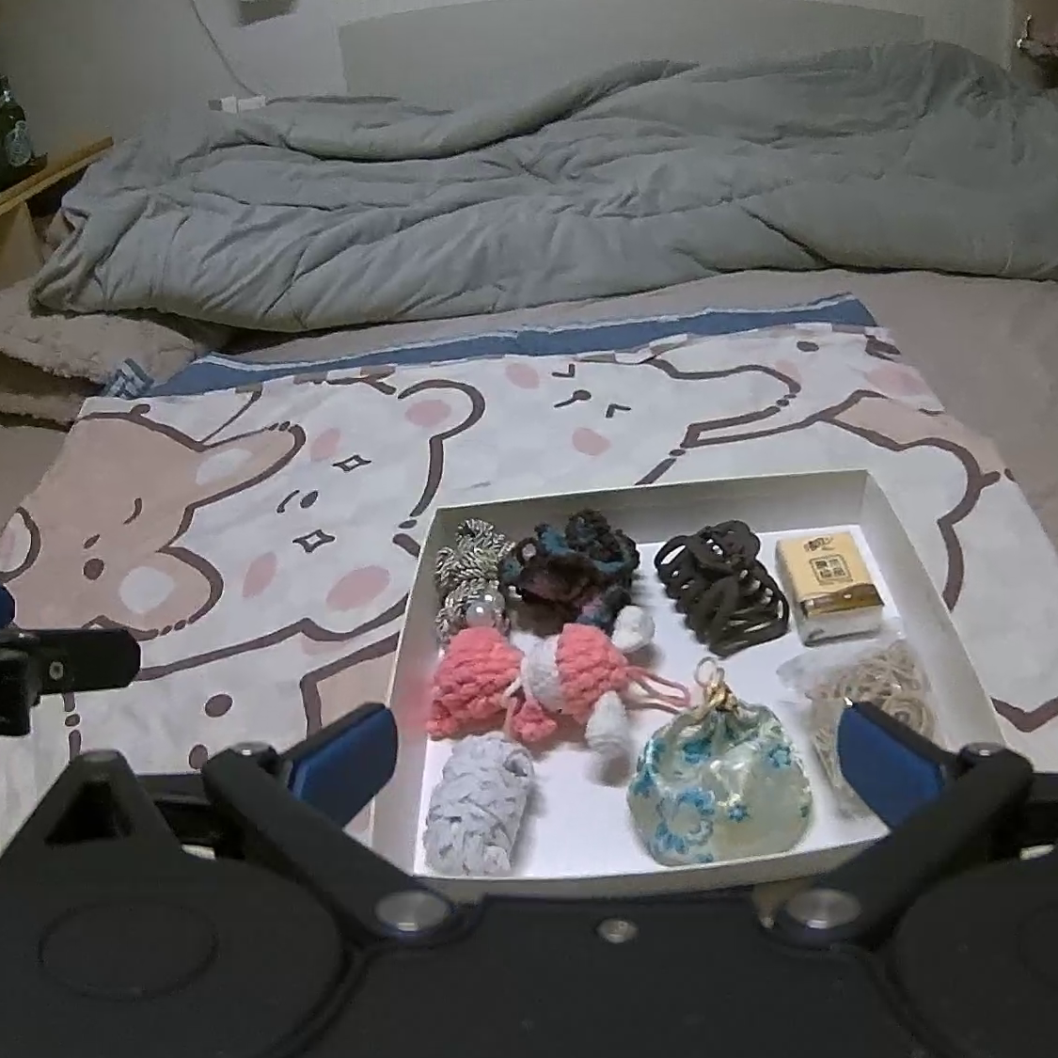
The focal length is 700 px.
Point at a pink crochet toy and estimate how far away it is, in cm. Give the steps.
Pixel: (574, 674)
Opposite edges: (551, 735), (576, 624)
Size in pixels = sqrt((576 - 551)**2 + (735 - 624)**2) = 114 px
True size ~ 6.3 cm
Distance = focal length * true size / size in pixels = 700 * 6.3 / 114 = 38.7 cm
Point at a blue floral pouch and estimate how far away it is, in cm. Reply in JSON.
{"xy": [720, 785], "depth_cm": 32.6}
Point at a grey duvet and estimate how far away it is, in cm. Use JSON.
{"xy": [292, 216], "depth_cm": 82.3}
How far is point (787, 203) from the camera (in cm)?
85.0
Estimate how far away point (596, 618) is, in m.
0.417
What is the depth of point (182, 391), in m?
0.692
